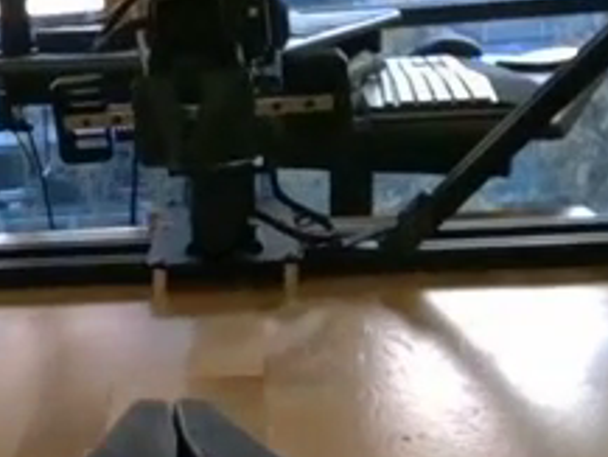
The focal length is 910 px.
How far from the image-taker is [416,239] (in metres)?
0.81

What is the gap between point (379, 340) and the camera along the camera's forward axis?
2.125 feet

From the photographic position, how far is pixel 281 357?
0.62m

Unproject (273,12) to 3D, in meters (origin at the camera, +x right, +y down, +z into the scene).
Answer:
(-0.024, -0.148, 0.647)

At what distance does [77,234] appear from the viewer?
85.6 centimetres

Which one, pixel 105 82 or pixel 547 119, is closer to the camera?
pixel 105 82

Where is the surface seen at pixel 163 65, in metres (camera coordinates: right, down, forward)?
(-0.090, -0.103, 0.579)

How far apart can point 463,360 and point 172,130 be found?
0.785ft

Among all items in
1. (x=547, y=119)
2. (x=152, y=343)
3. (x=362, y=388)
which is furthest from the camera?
(x=547, y=119)

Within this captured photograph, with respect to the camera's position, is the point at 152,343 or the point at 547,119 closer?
the point at 152,343

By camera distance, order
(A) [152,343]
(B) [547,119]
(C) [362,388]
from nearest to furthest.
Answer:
(C) [362,388] < (A) [152,343] < (B) [547,119]

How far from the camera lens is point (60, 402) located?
1.798ft

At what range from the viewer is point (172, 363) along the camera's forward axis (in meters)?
0.61

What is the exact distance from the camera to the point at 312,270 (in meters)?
0.80

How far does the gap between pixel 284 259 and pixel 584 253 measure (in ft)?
0.80

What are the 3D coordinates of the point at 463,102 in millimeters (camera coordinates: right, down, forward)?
(176, -144, 1135)

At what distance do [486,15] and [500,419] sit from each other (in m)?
3.00

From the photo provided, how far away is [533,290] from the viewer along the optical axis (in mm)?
741

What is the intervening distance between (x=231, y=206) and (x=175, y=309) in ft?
0.37

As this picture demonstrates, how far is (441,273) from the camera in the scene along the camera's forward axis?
2.567ft

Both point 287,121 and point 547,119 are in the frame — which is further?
point 547,119

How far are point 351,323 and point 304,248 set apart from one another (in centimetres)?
13.9

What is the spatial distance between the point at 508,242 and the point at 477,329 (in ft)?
0.57
